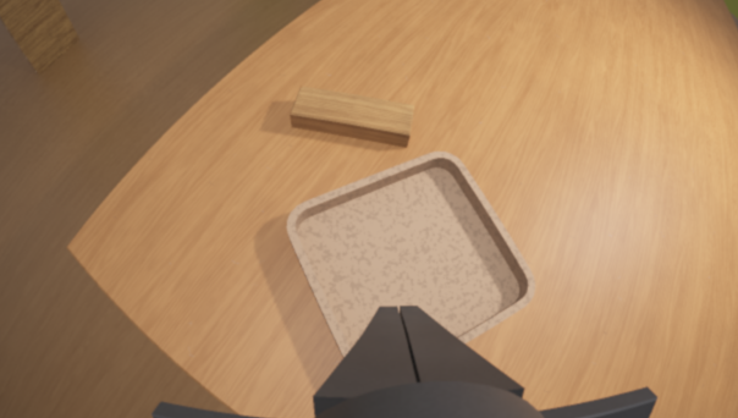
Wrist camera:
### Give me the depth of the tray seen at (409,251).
roughly 27.8 cm

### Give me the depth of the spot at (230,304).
roughly 25.2 cm

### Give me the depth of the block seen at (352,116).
roughly 30.7 cm

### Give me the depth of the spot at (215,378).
roughly 22.8 cm

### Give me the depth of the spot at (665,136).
roughly 36.8 cm

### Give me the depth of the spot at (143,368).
roughly 75.9 cm

